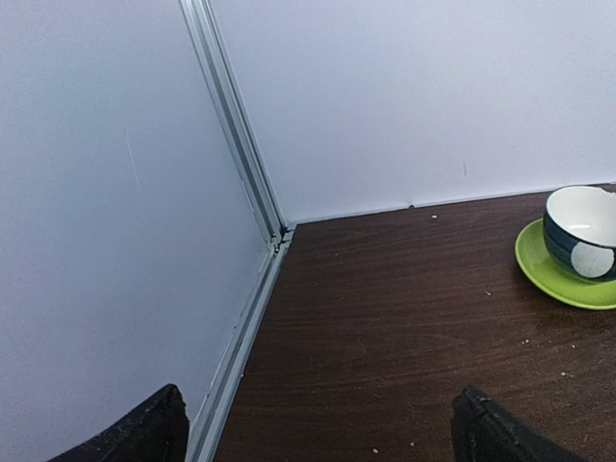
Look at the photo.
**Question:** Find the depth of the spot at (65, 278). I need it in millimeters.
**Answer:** 174 millimetres.

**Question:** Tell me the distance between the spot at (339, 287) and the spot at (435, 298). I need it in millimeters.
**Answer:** 106 millimetres.

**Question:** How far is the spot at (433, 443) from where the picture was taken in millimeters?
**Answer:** 184 millimetres.

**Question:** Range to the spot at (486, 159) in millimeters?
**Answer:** 425 millimetres.

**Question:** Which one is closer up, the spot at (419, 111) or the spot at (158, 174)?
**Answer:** The spot at (158, 174).

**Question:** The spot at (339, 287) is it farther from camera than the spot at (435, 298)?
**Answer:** Yes.

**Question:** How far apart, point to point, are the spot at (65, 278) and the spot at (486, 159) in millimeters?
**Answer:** 513 millimetres.

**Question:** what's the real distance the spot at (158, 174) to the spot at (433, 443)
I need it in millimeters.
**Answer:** 328 millimetres.

